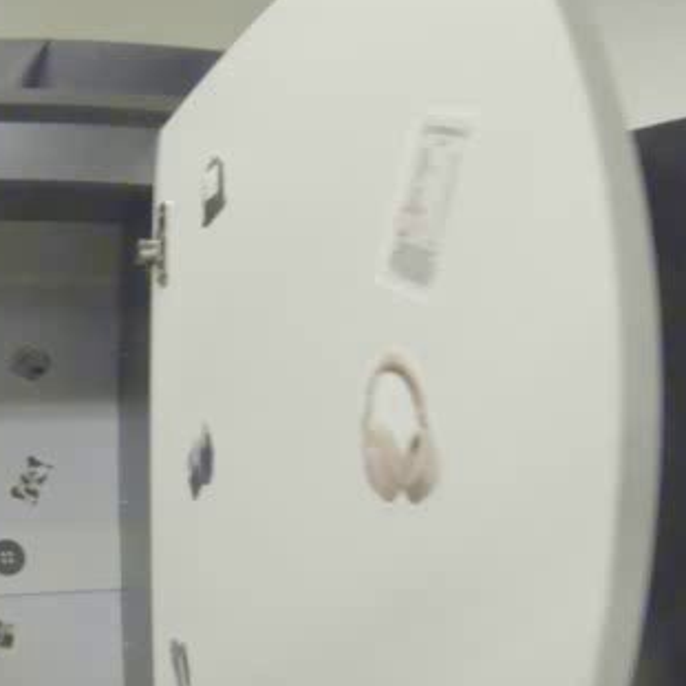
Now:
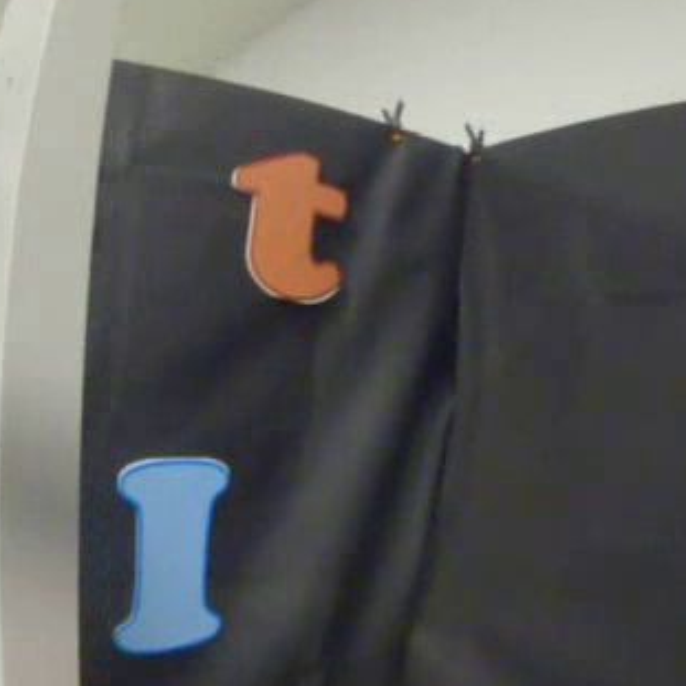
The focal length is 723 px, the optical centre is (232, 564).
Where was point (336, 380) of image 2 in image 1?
hidden
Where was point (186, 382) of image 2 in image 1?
hidden
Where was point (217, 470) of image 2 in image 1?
hidden
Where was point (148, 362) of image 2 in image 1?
hidden
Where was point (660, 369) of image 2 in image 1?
out of view
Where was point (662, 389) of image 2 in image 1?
out of view
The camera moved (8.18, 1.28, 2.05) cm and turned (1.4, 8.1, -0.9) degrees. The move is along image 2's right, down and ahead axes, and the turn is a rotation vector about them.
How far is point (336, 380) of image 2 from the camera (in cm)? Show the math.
Match in image 1: hidden, so can't triangulate
Depth ≈ 89.8 cm
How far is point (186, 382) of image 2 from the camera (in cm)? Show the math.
Match in image 1: hidden, so can't triangulate
Depth ≈ 80.9 cm
